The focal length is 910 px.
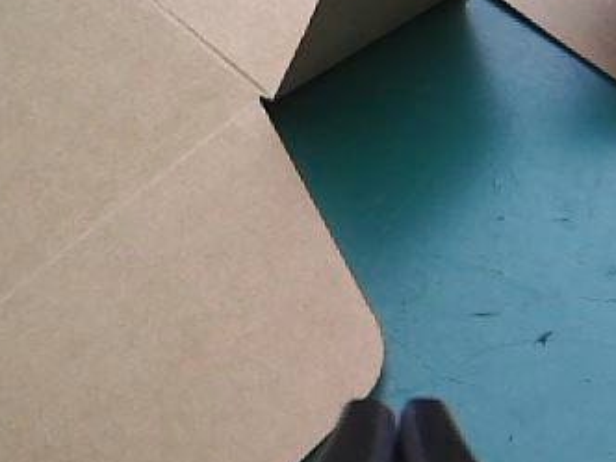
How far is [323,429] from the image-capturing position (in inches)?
10.05

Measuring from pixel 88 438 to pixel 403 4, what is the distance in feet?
0.56

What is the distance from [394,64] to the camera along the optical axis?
1.058ft

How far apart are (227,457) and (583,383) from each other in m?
0.10

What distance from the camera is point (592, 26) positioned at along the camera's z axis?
12.72 inches

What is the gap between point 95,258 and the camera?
0.951 feet

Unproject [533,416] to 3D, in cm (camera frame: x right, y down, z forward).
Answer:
(6.3, 5.2, 25.2)

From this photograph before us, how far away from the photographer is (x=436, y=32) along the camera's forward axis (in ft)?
1.08

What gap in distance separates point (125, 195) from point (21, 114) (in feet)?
0.17

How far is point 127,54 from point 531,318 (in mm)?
171

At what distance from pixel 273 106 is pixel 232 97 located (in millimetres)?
14

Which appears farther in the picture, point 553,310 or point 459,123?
point 459,123

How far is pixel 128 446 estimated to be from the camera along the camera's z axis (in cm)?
25.8

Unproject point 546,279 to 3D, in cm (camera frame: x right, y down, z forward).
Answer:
(7.2, 1.5, 27.3)

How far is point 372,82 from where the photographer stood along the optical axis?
0.32m

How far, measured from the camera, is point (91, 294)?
0.28 metres

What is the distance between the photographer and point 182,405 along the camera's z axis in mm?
262

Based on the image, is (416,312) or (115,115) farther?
(115,115)

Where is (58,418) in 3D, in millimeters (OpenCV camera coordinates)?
(-69, 52, 264)

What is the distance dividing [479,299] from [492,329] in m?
0.01
